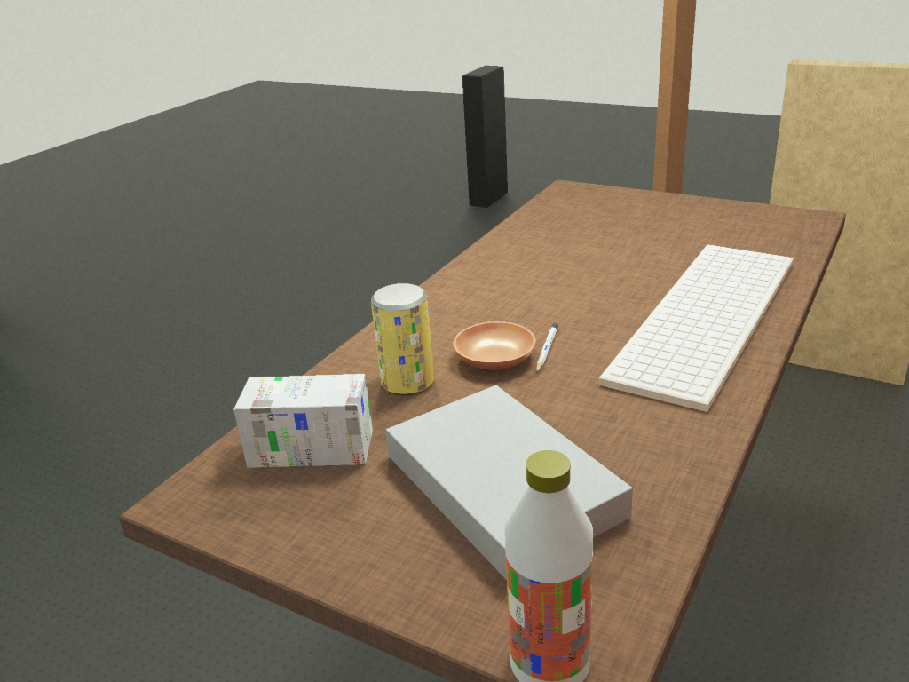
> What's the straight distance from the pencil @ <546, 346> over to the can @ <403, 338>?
Approximately 208 mm
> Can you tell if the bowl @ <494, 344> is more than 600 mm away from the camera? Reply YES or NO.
YES
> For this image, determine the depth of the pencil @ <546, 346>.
Approximately 1064 mm
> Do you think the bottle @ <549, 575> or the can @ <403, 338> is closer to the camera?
The bottle
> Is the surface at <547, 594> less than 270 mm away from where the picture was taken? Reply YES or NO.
NO
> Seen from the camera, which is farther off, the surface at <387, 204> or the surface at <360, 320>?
The surface at <387, 204>
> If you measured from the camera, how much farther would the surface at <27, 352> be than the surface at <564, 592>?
Approximately 2253 mm
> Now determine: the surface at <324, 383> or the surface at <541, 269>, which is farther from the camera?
The surface at <541, 269>
